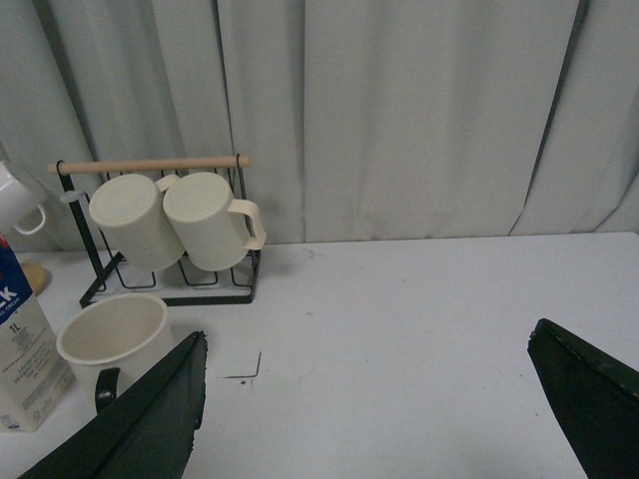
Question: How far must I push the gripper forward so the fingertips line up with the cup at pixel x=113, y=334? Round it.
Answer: Around 0.23 metres.

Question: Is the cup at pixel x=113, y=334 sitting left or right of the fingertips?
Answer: Left.

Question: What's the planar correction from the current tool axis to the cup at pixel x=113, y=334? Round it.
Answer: Left: 0.22 metres, down: 0.21 metres.

